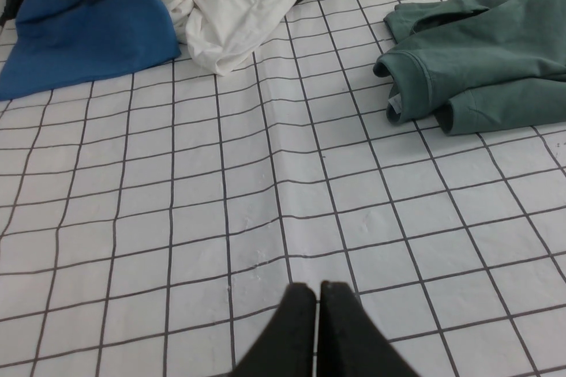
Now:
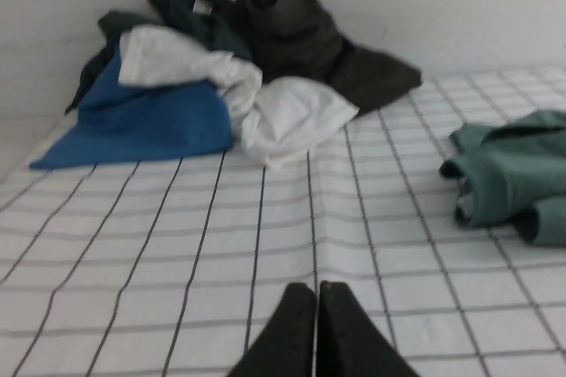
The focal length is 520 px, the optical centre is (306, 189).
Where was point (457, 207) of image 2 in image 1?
[389, 104]
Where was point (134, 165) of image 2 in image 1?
[89, 86]
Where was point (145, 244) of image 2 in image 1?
[123, 171]
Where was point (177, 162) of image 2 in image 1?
[130, 78]
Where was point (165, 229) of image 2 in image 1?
[137, 155]
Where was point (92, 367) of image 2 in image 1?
[108, 292]
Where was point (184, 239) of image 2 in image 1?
[157, 161]
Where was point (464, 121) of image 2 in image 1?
out of view
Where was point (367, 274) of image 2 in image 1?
[319, 180]
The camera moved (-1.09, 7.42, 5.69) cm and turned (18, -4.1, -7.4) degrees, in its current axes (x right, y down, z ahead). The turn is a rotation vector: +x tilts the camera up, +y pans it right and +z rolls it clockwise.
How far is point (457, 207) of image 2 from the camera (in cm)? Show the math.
In image 1: (389, 104)
Lens distortion: small
With the camera's turn undone = (389, 104) rotated by (-18, 4.1, 7.4) degrees = (428, 282)
Parallax in y = 282 - 207 = 75 px
Pixels from centre = 282 - 189 = 93 px
Depth = (focal length * move down - pixels from centre * move ahead) / parallax = (520 * 7.42 - 93 * 5.69) / 75 = (3858.4 - 529.17) / 75 = 3329.23 / 75 = 44.4 cm
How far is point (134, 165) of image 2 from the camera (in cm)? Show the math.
In image 1: (89, 86)
Lens distortion: small
With the camera's turn undone = (89, 86) rotated by (-18, 4.1, 7.4) degrees = (139, 228)
Parallax in y = 228 - 165 = 63 px
Pixels from centre = 228 - 189 = 39 px
Depth = (focal length * move down - pixels from centre * move ahead) / parallax = (520 * 7.42 - 39 * 5.69) / 63 = (3858.4 - 221.91) / 63 = 3636.49 / 63 = 57.7 cm
